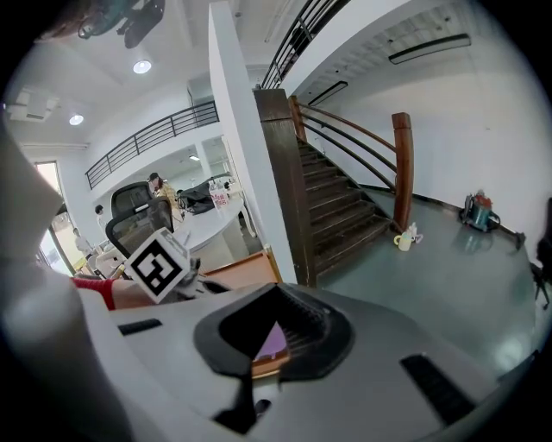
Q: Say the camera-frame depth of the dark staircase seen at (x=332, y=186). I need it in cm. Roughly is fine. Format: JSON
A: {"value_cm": 160}
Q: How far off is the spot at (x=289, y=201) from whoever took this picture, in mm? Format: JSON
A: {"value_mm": 581}
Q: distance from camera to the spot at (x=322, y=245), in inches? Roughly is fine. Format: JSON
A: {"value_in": 47}
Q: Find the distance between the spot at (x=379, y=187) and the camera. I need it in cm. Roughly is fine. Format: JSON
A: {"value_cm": 229}
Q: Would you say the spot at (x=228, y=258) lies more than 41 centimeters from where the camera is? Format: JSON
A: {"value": true}
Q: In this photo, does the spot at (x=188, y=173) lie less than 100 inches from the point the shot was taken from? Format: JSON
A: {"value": false}
